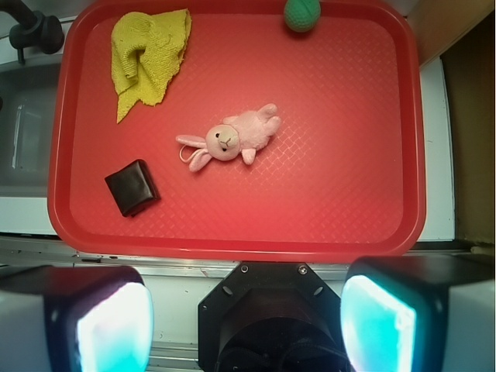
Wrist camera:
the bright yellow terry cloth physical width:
8.0 cm
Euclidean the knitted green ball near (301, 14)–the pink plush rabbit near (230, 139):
16.0 cm
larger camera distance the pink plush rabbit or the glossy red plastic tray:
The glossy red plastic tray
